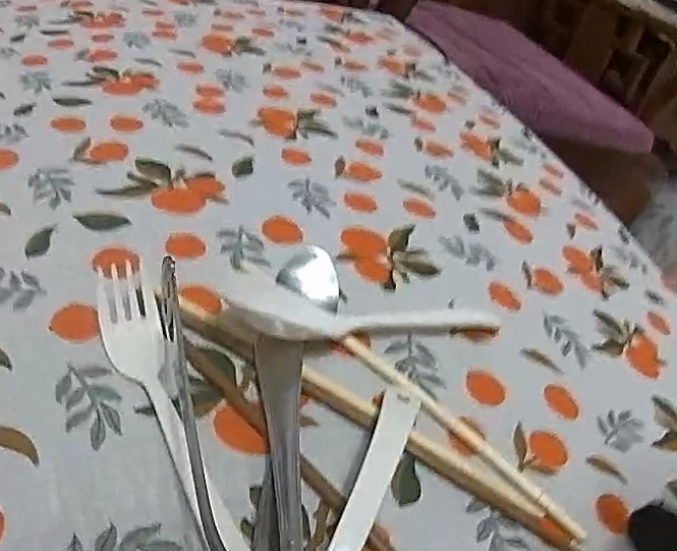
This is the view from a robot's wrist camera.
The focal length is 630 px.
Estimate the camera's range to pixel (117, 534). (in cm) 17.7 cm
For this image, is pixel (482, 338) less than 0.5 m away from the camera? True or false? true
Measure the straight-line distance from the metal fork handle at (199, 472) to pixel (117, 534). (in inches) 1.5 in
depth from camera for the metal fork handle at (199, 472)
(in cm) 20.3 cm
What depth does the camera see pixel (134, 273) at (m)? 0.267 m
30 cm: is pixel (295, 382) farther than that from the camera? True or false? false
